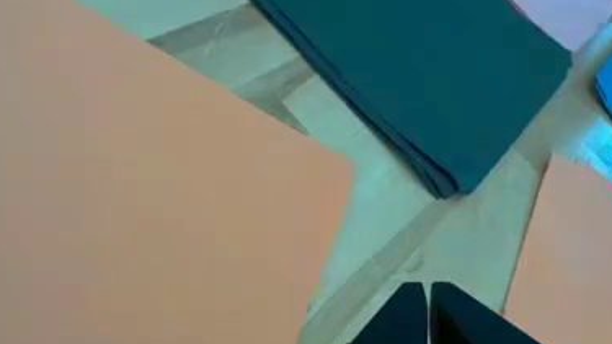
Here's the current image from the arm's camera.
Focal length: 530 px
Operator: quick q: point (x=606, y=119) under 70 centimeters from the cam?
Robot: Yes.
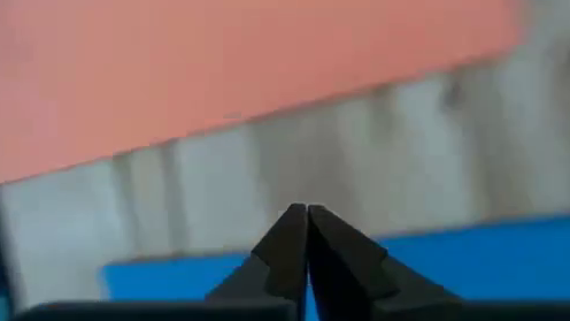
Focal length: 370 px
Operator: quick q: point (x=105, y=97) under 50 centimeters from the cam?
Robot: Yes.
